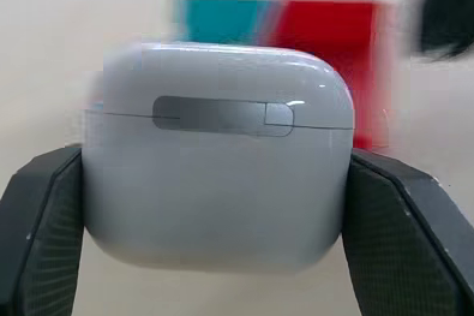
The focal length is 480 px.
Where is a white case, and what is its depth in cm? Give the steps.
Pixel: (219, 147)
Opposite edges: (83, 149), (349, 165)
Apparent size = sqrt((349 - 83)^2 + (165 - 149)^2) = 266 px
True size: about 5.0 cm
Distance = focal length * true size / apparent size = 480 * 5.0 / 266 = 9.0 cm
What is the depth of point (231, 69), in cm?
8.7
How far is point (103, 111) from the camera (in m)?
0.088
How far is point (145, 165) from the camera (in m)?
0.087
